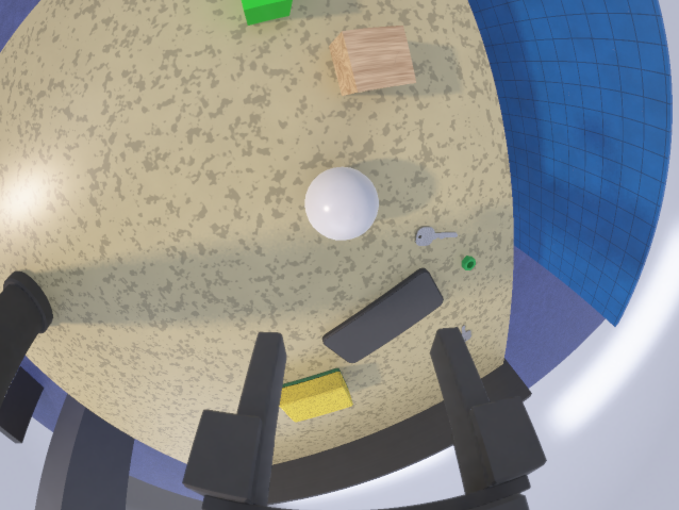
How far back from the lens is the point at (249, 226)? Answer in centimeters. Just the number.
22.8
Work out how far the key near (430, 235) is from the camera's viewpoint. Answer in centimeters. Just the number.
27.3
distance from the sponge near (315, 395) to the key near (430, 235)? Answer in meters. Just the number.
0.241
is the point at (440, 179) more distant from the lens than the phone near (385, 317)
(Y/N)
N
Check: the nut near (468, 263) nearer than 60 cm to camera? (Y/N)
Y
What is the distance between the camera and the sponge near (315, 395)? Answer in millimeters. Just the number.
318
